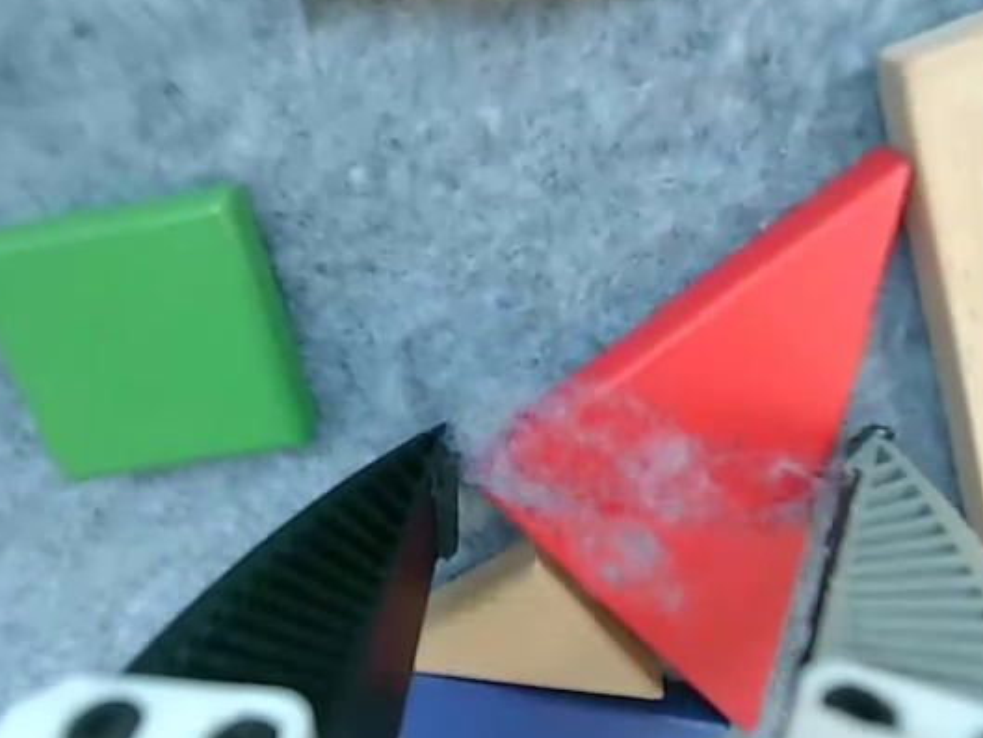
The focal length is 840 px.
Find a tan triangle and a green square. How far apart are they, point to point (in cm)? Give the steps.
Tan triangle: at (534, 632), depth ≈ 12.5 cm
Green square: at (134, 331), depth ≈ 10.4 cm
Gap in the image plane ≈ 6.7 cm
Depth gap = 12.5 - 10.4 = 2.1 cm
Total distance = √(gap in the image plane² + depth gap²) = √(6.7² + 2.1²) = 7.0 cm
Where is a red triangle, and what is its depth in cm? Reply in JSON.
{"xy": [729, 408], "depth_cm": 10.8}
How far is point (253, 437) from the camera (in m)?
0.110
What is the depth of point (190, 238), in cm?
9.9
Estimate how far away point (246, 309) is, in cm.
10.3
